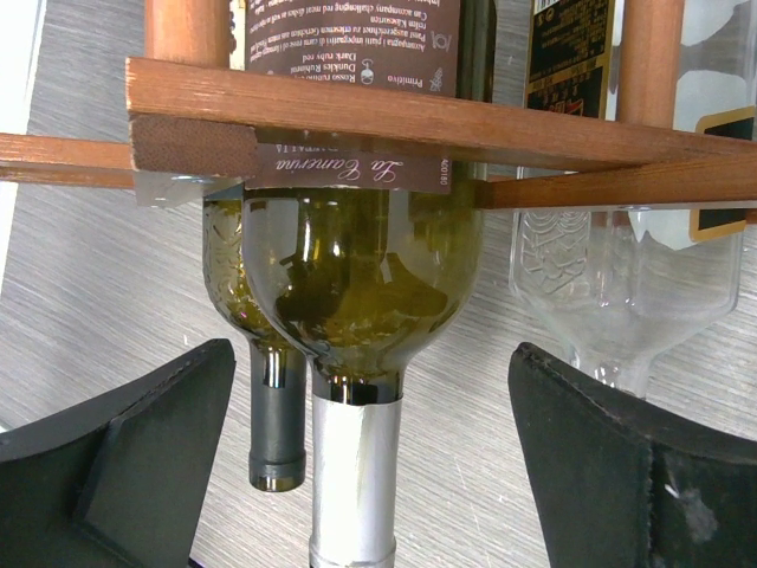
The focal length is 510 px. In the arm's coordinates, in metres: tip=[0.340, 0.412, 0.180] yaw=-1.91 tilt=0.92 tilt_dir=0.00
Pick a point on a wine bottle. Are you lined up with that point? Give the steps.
Wine bottle: pixel (277, 458)
Spot straight below the gripper: (366, 352)
Error right in the picture: about -0.085 m
Error up in the picture: about -0.069 m
Picture right, in the arm's axes = (cos(yaw), sin(yaw)) = (cos(-1.91), sin(-1.91)) = (-0.333, -0.943)
Picture up, in the arm's axes = (-sin(yaw), cos(yaw)) = (0.943, -0.333)
Move = error right * picture right + error up * picture up = -0.085 * (-0.333, -0.943) + (-0.069) * (0.943, -0.333) = (-0.037, 0.103) m
Target = tip + move = (0.340, 0.412) + (-0.037, 0.103) = (0.303, 0.515) m
Distance to move = sqrt((-0.037)^2 + 0.103^2) = 0.109 m
Lined up (within 0.02 m)? 0.109 >= 0.02, so no
